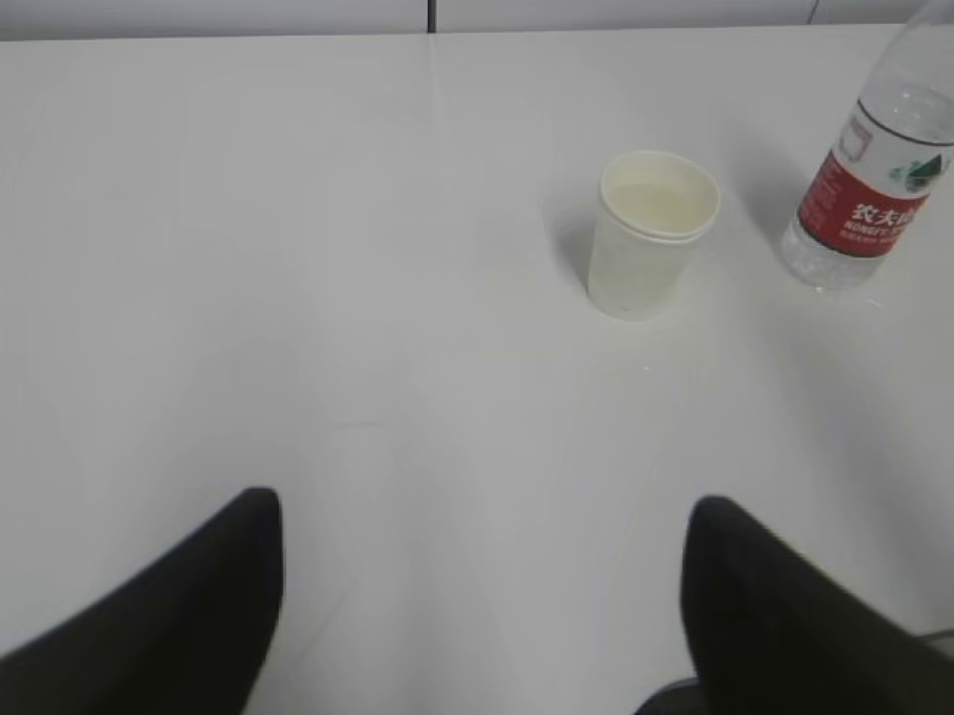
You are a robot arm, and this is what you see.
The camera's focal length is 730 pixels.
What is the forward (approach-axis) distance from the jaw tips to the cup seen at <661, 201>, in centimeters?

33.1 centimeters

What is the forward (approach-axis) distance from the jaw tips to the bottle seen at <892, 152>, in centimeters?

31.8 centimeters

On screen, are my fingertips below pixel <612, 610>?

no

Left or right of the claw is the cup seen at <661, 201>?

right

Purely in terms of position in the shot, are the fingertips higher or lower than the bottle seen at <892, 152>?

lower

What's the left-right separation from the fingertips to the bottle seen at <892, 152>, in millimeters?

right 224 millimeters

